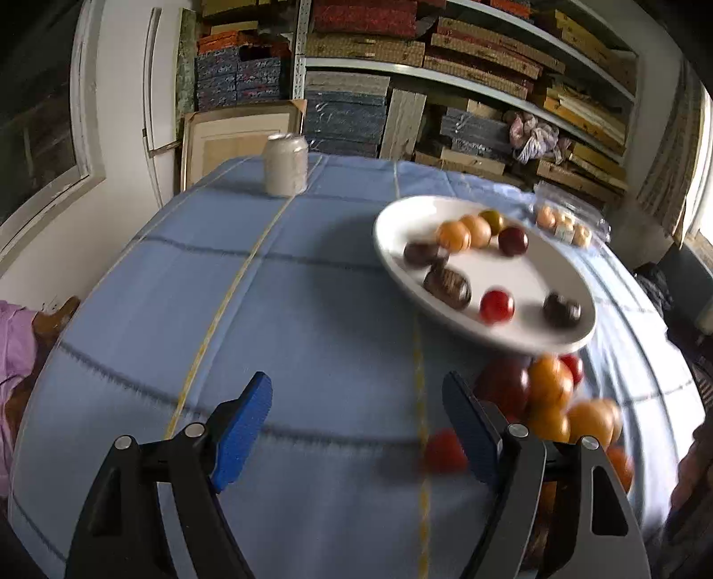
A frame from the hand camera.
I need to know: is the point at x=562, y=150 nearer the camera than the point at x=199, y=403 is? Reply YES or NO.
NO
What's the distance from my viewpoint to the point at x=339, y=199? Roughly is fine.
around 374 millimeters
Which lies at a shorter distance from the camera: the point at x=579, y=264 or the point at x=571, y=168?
the point at x=579, y=264
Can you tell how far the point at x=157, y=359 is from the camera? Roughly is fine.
around 161 millimeters
